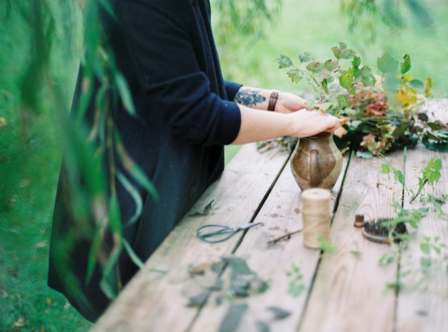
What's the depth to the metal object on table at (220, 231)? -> Approximately 1.77 metres
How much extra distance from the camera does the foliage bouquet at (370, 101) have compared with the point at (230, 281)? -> Approximately 0.79 metres
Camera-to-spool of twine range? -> Approximately 1.66 metres
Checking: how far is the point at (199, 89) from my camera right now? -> Approximately 1.76 metres
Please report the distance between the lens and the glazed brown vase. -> Approximately 1.90 metres
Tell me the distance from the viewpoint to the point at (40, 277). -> Approximately 2.62 metres
